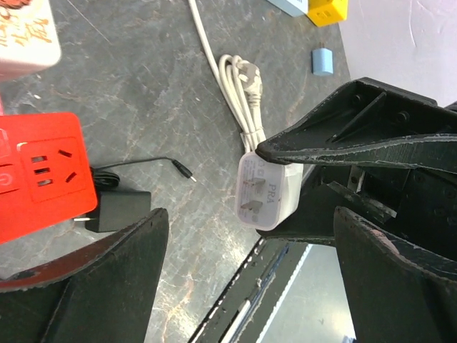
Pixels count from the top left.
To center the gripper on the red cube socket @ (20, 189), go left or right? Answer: Left
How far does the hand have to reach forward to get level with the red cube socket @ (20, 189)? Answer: 0.9 cm
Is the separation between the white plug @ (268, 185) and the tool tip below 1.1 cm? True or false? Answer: False
